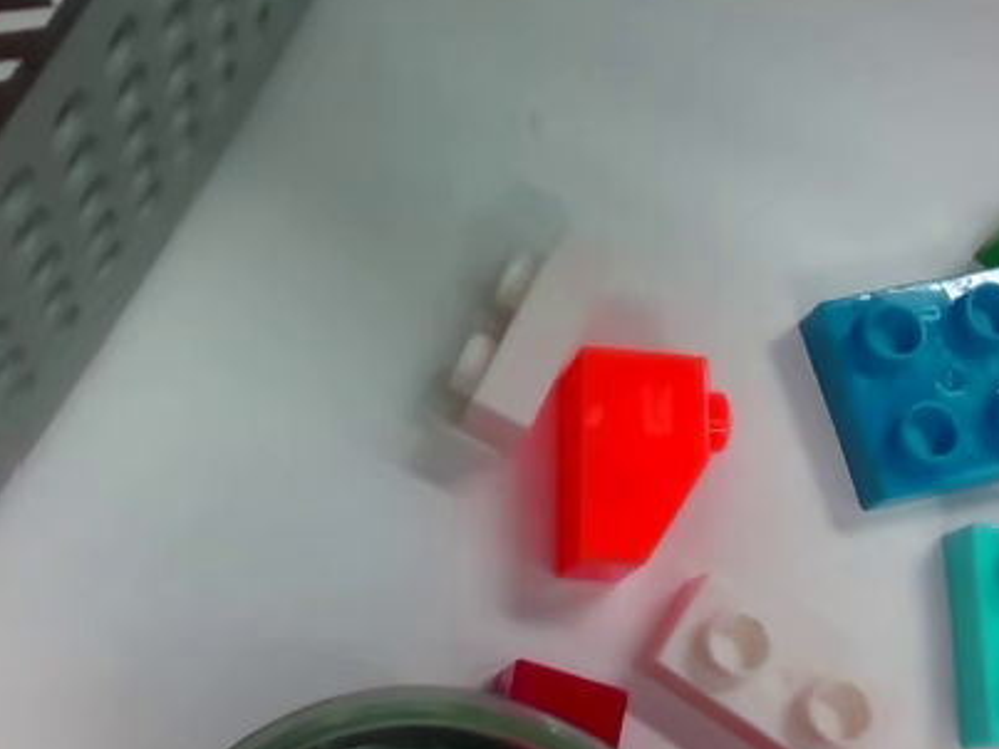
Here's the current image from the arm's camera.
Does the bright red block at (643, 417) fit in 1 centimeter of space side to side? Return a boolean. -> false
